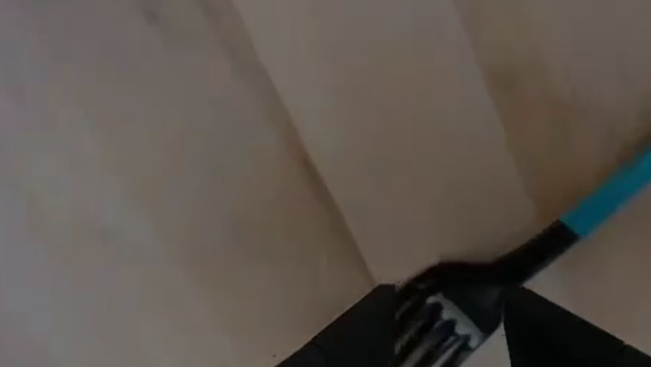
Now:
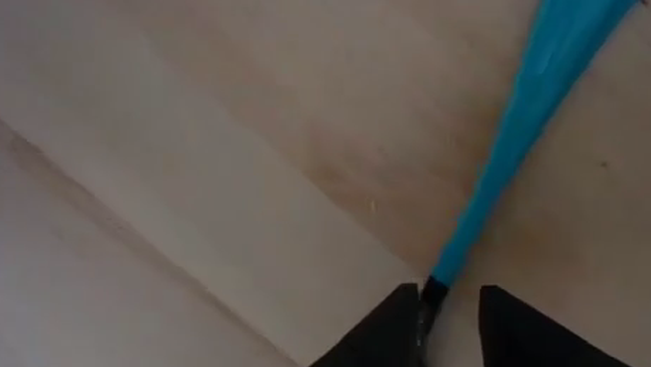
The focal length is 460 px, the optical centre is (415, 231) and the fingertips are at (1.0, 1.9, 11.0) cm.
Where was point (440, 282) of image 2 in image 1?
[570, 229]
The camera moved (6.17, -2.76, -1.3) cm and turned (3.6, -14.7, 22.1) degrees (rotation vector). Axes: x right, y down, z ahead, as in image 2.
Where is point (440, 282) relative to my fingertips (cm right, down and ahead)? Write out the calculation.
Same point in image 1: (570, 229)
Lens distortion: small
Without the rotation = (570, 229) rotated by (-3.6, 14.7, -22.1) degrees = (705, 169)
Parallax in x = 705 - 440 = 265 px
Pixels from centre = 705 - 415 = 290 px
Depth = (focal length × move right - pixels from centre × move ahead) / parallax = (460 × 6.17 - 290 × (-1.3)) / 265 = (2838.2 - (-377)) / 265 = 3215.2 / 265 = 12.1 cm
Right of the camera = (x - centre x) × depth / focal length = (440 - 415) × 12.1 / 460 = 0.7 cm
Down from the camera = (y - centre y) × depth / focal length = (282 - 231) × 12.1 / 460 = 1.3 cm
From the fingertips = (right, down, depth) - fingertips = (0.7, 1.3, 12.1) - (1.0, 1.9, 11.0) = (-0.3, -0.6, 1.1) cm
If I closed now, would that point be between the fingertips? maybe
